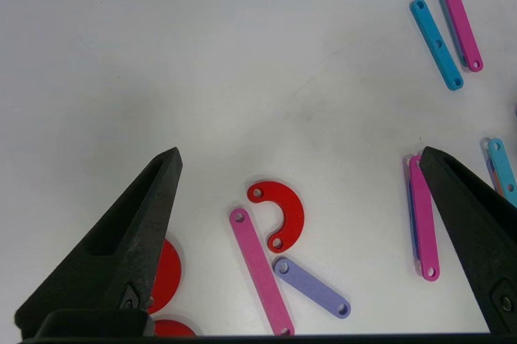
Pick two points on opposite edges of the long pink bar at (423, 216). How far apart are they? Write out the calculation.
Physical span ≈ 13.1 cm
Edges: (416, 155), (431, 281)
Apparent span = √((431 − 416)² + (281 − 155)²) = 127 px
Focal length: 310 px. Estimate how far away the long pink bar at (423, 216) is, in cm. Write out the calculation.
Distance = focal length × physical span / apparent span = 310 × 13.1 / 127 = 32.0 cm
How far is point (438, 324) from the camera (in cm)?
32.0
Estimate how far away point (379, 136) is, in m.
0.334
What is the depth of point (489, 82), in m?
0.380
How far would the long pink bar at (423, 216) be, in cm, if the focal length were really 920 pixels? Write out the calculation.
Distance = focal length × physical span / apparent span = 920 × 13.1 / 127 = 94.9 cm
